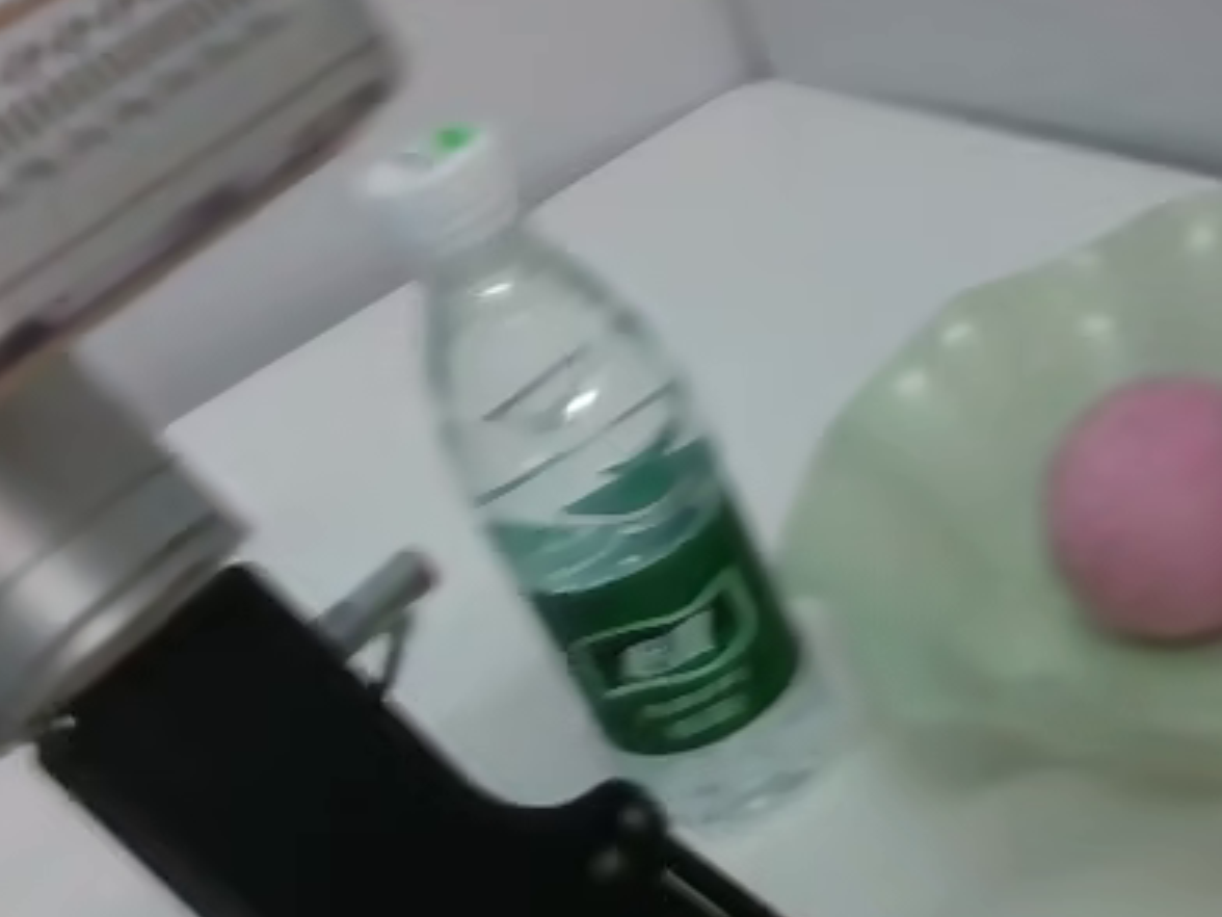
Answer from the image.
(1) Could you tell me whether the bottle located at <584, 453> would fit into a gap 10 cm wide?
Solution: yes
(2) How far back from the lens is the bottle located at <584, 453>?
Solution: I'd say 42 cm.
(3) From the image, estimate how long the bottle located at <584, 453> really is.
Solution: It's 18 cm long.
